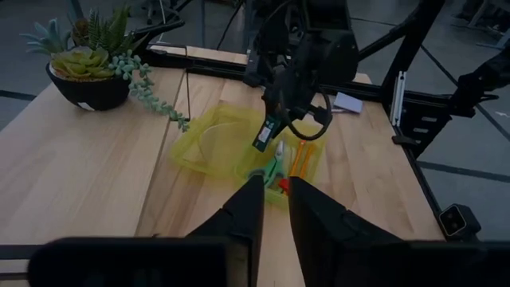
What's the straight-line gap from fingertip to the green scissors at (272, 171)? Approx. 0.407 m.
